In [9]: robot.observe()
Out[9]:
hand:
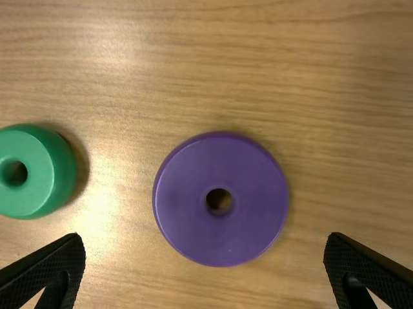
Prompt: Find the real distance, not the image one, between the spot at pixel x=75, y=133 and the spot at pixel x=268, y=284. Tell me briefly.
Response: Around 15.6 centimetres, point to point.

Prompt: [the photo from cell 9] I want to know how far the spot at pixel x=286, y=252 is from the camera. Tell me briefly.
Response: It's 15.5 centimetres away.

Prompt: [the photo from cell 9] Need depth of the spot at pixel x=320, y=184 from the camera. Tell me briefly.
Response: Approximately 15.1 centimetres.

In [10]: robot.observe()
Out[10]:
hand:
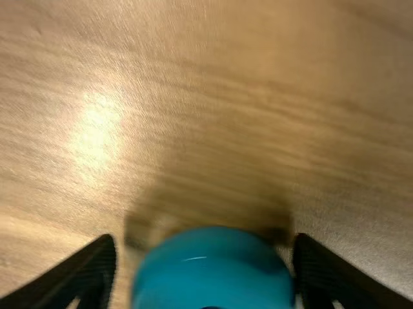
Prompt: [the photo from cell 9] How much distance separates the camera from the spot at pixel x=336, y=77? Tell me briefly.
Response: Looks like 14.7 centimetres.

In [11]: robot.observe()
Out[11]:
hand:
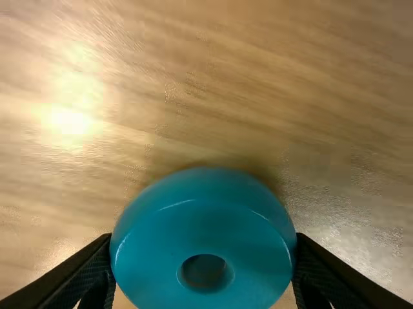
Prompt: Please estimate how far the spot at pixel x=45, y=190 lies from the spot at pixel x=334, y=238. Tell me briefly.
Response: Just about 11.8 centimetres.

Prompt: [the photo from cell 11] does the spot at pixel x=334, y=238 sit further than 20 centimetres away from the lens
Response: No.

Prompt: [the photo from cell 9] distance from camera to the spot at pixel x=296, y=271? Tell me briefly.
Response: About 15.5 centimetres from the camera.

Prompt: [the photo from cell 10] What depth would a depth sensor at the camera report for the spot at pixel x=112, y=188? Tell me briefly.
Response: It's roughly 9.8 centimetres from the lens.

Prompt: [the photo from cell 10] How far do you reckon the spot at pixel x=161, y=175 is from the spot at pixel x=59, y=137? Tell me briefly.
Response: Approximately 4.1 centimetres.

